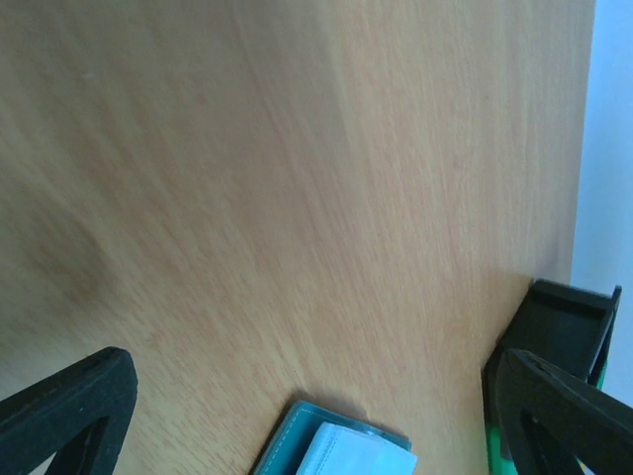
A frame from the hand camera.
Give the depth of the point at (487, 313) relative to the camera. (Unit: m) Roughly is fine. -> 0.35 metres
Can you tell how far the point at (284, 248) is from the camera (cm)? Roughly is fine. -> 16 centimetres
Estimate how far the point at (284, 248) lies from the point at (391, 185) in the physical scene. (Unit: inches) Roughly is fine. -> 3 inches
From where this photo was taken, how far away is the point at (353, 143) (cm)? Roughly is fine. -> 17 centimetres
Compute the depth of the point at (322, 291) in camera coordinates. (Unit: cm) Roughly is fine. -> 18 centimetres
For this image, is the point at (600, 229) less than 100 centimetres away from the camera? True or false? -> true
